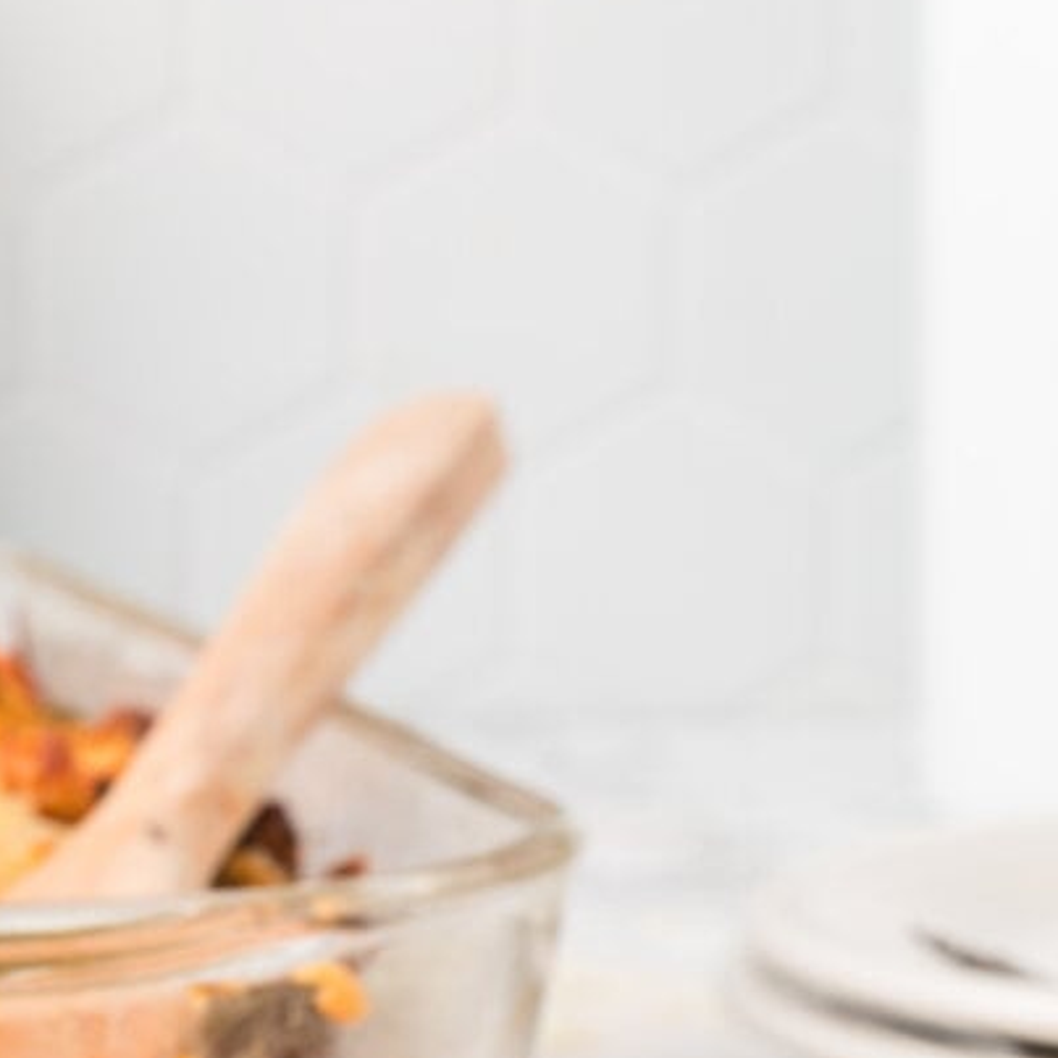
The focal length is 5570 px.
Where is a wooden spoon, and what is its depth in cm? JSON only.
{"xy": [145, 838], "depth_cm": 87.6}
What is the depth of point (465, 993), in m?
0.83
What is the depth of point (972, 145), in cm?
123.0
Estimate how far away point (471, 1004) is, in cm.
83.4
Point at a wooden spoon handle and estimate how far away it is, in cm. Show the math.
Pixel: (282, 652)
Edges: (56, 899), (481, 400)
Span in the image = √((481 − 56)² + (899 − 400)²) = 655 px
Actual span ≈ 10.5 cm
Distance = focal length × actual span ÷ span in the image = 5570 × 10.5 ÷ 655 = 89.3 cm
